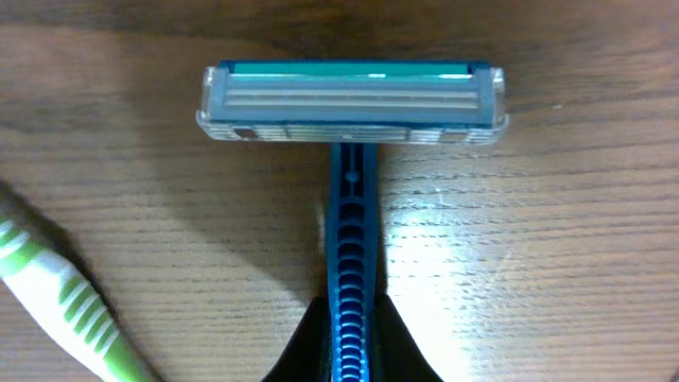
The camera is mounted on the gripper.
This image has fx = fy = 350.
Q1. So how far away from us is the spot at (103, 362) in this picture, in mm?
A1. 93

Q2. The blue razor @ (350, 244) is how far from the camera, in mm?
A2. 80

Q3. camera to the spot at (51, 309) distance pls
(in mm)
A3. 80

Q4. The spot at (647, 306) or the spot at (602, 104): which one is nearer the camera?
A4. spot at (602, 104)

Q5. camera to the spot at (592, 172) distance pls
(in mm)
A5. 75

